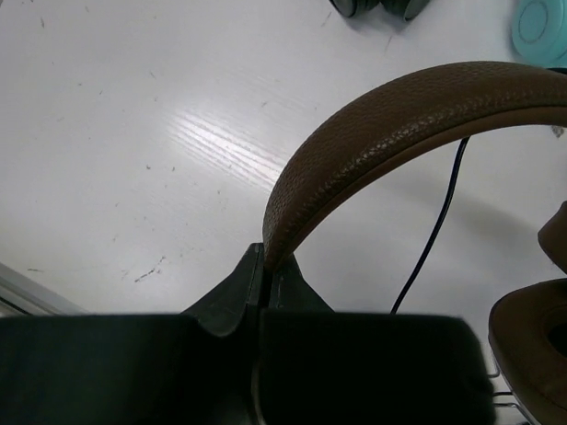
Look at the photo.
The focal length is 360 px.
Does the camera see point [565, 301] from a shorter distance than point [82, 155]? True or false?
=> True.
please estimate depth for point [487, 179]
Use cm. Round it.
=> 34
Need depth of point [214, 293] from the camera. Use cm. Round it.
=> 9
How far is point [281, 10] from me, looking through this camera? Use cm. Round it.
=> 35
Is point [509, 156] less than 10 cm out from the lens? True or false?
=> False.
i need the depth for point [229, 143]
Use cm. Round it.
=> 36
